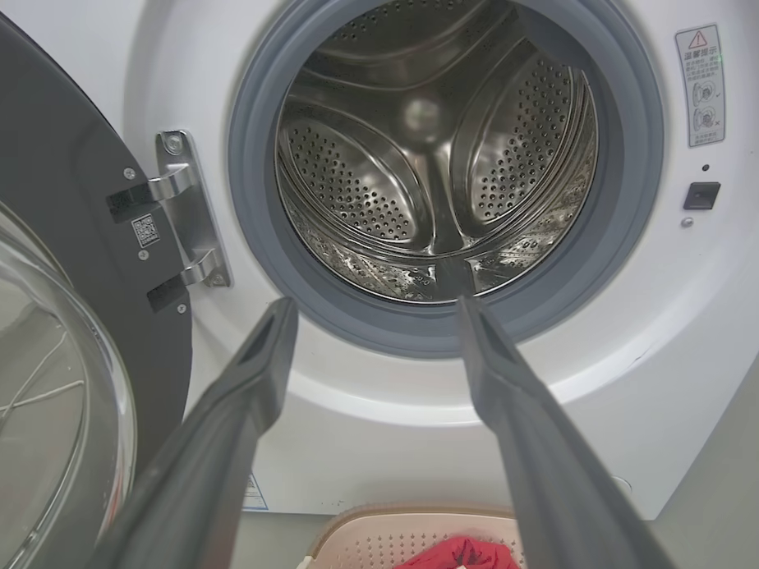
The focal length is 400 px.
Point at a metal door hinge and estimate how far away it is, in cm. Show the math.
Location: (177, 187)
Edges: (161, 132), (203, 282)
Apparent size = √((203 - 161)² + (282 - 132)²) = 156 px
Real size ≈ 12.4 cm
Distance = focal length × real size / apparent size = 400 × 12.4 / 156 = 31.8 cm
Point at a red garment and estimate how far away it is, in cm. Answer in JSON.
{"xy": [484, 557], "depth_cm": 43.3}
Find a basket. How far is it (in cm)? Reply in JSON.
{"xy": [378, 534], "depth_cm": 46.1}
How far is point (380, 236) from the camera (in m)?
0.778
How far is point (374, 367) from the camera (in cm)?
42.9
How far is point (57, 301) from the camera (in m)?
0.187
